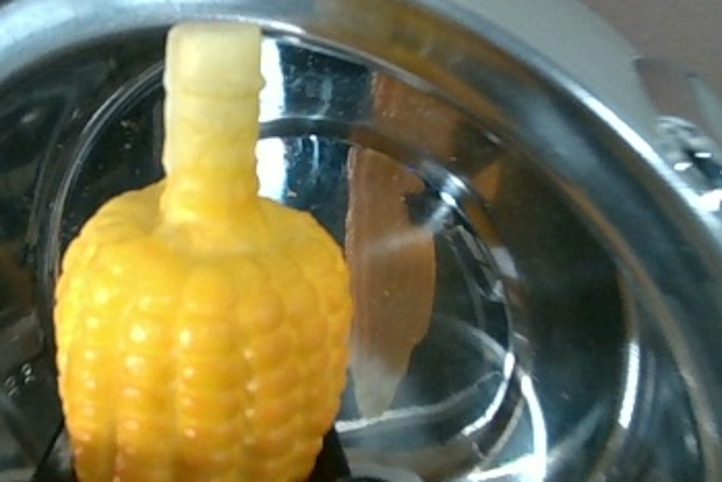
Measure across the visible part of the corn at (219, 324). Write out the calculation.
Physical size ~ 4.5 cm
Opposite edges: (56, 324), (350, 324)
Apparent size = 350 - 56 = 294 px
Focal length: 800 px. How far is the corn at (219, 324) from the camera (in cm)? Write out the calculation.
Distance from the camera = focal length * physical size / apparent size = 800 * 4.5 / 294 = 12.2 cm
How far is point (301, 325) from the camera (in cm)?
11.7
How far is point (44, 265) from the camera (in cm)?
23.5
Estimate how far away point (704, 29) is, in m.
0.237
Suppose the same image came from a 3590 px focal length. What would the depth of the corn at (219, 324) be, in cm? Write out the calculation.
Distance from the camera = focal length * physical size / apparent size = 3590 * 4.5 / 294 = 54.9 cm
